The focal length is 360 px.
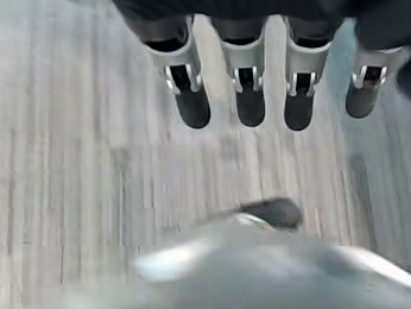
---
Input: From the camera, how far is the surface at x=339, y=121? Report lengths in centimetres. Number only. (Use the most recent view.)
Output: 51.7
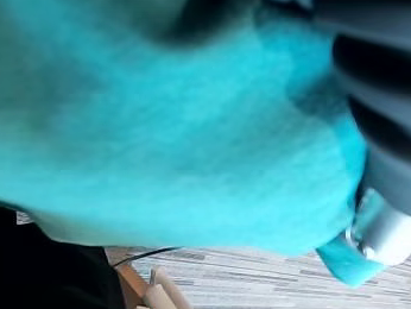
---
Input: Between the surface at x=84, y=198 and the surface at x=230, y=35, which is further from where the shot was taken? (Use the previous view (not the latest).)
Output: surface at x=84, y=198
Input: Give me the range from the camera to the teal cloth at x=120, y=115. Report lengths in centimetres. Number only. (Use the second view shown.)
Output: 7.3
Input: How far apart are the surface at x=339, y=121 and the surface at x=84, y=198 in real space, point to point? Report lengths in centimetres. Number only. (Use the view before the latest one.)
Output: 37.8
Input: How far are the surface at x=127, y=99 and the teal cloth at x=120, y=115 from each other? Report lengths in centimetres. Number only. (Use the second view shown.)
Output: 0.4
